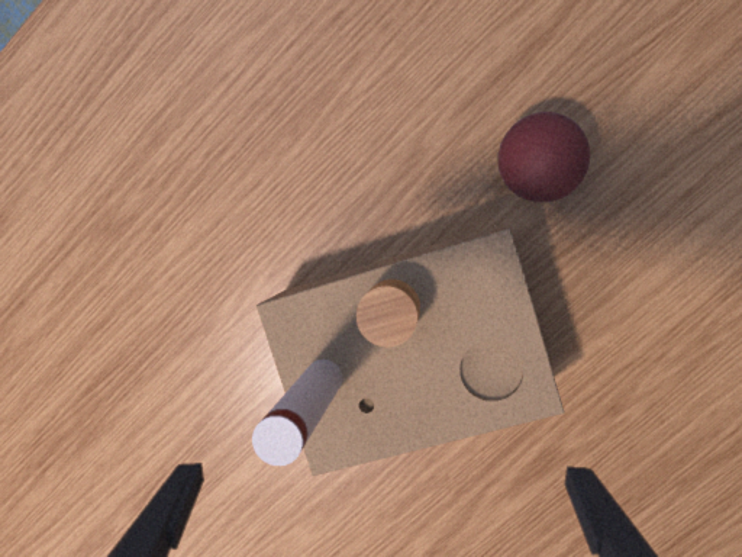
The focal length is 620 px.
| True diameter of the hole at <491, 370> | 2.5 centimetres |
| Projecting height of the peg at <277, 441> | 6.9 centimetres |
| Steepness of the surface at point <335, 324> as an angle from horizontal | 0 deg |
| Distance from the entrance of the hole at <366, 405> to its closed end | 0.5 centimetres |
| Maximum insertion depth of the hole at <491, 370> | 0.3 centimetres |
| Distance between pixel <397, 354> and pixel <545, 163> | 9.5 centimetres |
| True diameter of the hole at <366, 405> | 0.6 centimetres |
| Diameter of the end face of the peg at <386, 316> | 2.2 centimetres |
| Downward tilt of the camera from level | 80 deg |
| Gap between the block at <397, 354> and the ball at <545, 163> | 1.3 centimetres |
